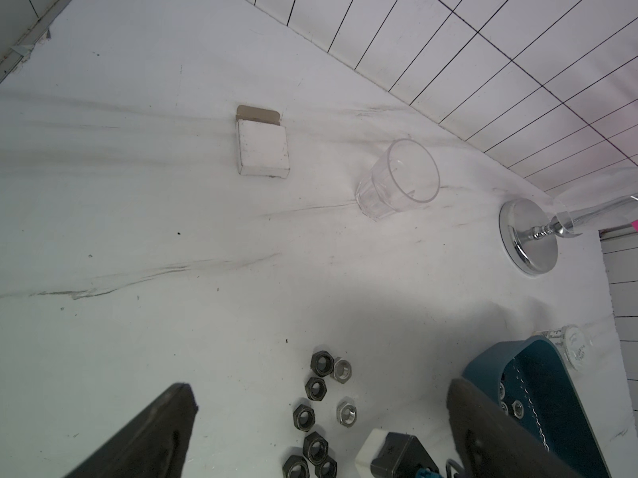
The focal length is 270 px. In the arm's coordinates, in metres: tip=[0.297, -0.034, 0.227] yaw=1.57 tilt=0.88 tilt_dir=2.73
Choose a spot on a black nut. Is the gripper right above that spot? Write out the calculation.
Black nut: pixel (316, 445)
Where the gripper would land: (221, 354)
Gap right in the picture: about 0.106 m
Gap up in the picture: about -0.088 m
Picture right, in the arm's axes = (cos(yaw), sin(yaw)) = (cos(1.57), sin(1.57)) = (0.001, 1.000)
Picture up, in the arm's axes = (-sin(yaw), cos(yaw)) = (-1.000, 0.001)
Move = gap right * picture right + gap up * picture up = 0.106 * (0.001, 1.000) + (-0.088) * (-1.000, 0.001) = (0.088, 0.106) m
New position = tip + move = (0.297, -0.034) + (0.088, 0.106) = (0.385, 0.072) m
Length of the move = sqrt(0.088^2 + 0.106^2) = 0.138 m
Lined up (within 0.02 m)? 0.138 >= 0.02, so no
